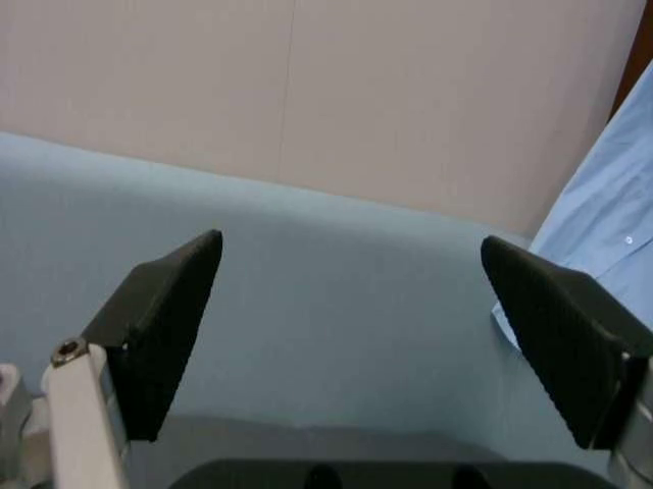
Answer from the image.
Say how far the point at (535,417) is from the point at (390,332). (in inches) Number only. 15.0
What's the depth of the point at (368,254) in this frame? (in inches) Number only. 26.7
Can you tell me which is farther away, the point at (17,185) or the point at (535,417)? point at (535,417)
